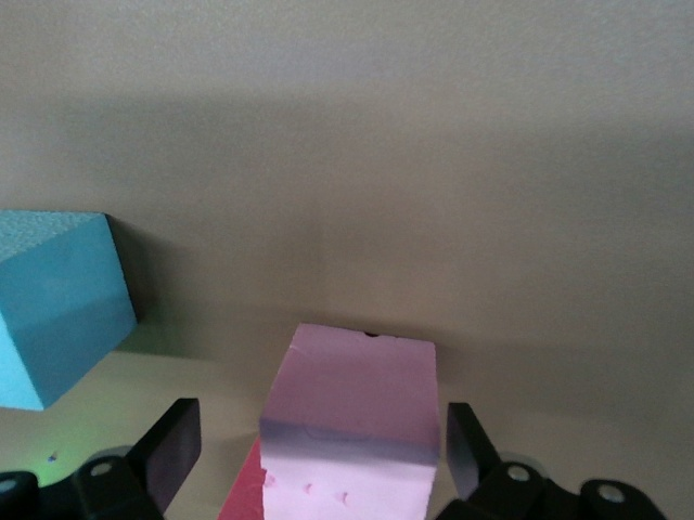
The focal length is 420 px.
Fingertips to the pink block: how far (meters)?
0.029 metres
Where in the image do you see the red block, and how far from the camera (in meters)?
<245, 493>, 0.195 metres
